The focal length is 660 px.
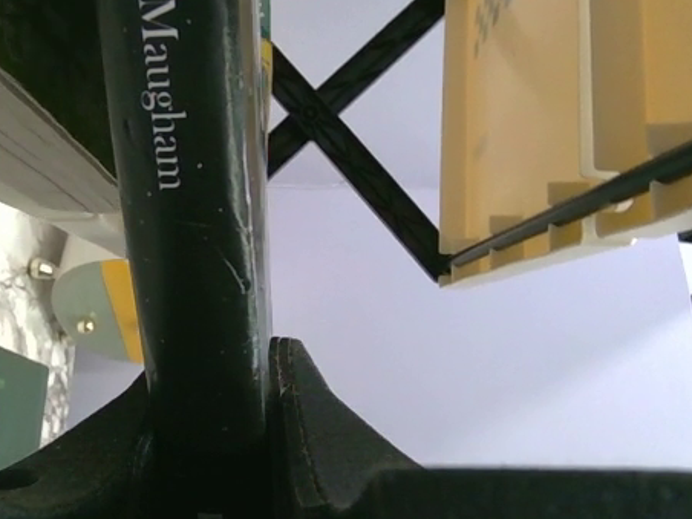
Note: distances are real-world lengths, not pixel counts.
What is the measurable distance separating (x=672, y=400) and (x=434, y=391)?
1.126 ft

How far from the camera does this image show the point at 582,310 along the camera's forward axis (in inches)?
41.85

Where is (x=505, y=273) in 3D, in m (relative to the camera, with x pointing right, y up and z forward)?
(0.084, -0.007, 0.369)

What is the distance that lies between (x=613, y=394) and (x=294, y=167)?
0.59m

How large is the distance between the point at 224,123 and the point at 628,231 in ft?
0.63

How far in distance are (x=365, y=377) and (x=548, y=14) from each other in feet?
2.43

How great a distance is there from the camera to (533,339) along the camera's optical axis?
3.427 ft

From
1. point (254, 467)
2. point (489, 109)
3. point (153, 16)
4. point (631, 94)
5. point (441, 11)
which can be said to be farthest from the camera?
point (441, 11)

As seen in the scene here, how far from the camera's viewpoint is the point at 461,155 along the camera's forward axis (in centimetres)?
48.5

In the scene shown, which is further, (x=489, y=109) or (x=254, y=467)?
(x=489, y=109)

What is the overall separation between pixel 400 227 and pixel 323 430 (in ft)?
1.31

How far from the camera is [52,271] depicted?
0.77 metres

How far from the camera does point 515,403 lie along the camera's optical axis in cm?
101.1

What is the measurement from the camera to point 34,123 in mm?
115

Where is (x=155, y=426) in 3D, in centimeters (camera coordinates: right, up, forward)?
(-2.7, -2.3, 9.1)

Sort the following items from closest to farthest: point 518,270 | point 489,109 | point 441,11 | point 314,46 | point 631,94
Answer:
point 631,94 < point 518,270 < point 489,109 < point 441,11 < point 314,46

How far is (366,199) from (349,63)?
109 millimetres

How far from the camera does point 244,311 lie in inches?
3.34

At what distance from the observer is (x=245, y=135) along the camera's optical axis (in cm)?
7.9

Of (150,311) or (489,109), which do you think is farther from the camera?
(489,109)

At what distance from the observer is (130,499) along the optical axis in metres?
0.06

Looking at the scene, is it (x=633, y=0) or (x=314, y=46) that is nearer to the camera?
(x=633, y=0)

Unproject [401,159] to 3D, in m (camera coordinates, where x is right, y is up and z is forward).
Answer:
(0.081, 0.150, 1.018)
